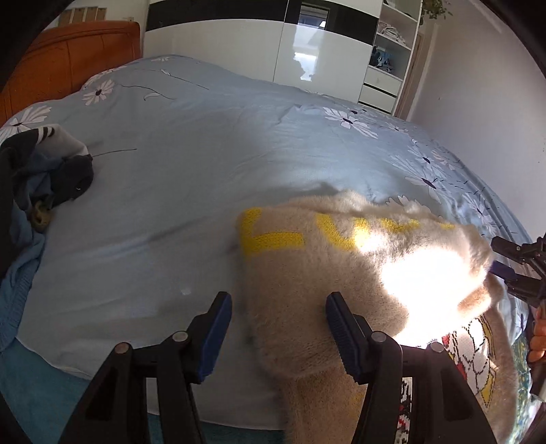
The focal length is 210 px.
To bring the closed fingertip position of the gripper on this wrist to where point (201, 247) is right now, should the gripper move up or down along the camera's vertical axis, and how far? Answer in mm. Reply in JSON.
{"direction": "up", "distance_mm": 28}

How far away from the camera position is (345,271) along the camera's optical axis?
0.430ft

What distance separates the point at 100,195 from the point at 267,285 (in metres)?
0.29

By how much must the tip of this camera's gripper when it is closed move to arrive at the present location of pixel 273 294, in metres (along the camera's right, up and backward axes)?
(-0.002, 0.002, 0.008)

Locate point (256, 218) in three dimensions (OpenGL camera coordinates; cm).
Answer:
(-1.6, 1.7, -16.1)

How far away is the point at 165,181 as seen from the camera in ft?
0.84

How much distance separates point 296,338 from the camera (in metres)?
0.11

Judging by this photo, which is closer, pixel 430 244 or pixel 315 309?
pixel 315 309

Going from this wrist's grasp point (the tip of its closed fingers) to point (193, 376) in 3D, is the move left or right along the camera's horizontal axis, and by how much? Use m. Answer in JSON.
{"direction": "left", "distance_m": 0.029}

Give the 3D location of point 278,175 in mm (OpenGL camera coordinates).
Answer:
(3, 95, -295)

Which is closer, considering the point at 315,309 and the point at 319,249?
the point at 315,309

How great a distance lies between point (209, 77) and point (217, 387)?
3.725 ft

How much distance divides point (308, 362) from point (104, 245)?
0.23 m

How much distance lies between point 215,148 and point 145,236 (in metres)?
0.22

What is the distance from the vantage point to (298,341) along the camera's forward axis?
0.11 metres

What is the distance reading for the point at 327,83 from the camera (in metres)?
1.22

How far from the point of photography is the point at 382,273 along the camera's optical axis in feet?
0.44

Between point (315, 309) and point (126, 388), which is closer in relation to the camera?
point (126, 388)

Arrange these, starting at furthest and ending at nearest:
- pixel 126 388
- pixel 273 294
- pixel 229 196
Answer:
pixel 229 196, pixel 273 294, pixel 126 388

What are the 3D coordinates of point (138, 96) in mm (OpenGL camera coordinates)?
(-482, 502, -476)

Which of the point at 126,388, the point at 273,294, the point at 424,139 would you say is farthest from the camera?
the point at 424,139

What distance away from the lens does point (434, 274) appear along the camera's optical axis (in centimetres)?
14.2

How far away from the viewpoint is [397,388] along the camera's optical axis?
0.04m

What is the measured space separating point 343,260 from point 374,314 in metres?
0.04

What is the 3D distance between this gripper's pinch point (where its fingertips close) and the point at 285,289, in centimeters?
1.1

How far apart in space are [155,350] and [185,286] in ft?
0.33

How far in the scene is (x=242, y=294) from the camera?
16.6 centimetres
